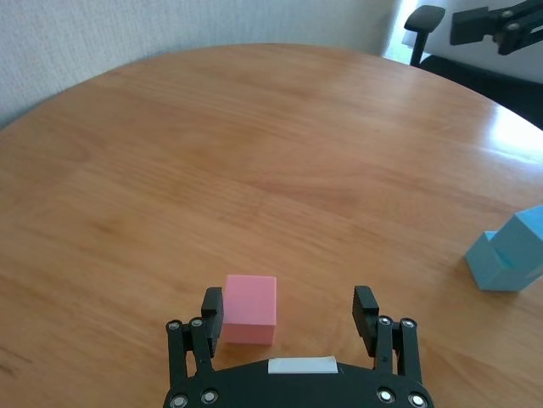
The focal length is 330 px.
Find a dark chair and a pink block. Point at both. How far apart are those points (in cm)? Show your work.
Dark chair: pixel (421, 18), depth ~ 101.6 cm
Pink block: pixel (249, 308), depth ~ 18.5 cm
Difference in the image plane ~ 80.2 cm
Depth difference = 101.6 - 18.5 = 83.1 cm
Distance = sqrt(difference in the image plane**2 + depth difference**2) = sqrt(80.2**2 + 83.1**2) = 115.5 cm
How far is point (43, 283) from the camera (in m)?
0.224
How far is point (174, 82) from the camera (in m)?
0.403
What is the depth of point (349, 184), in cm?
29.8
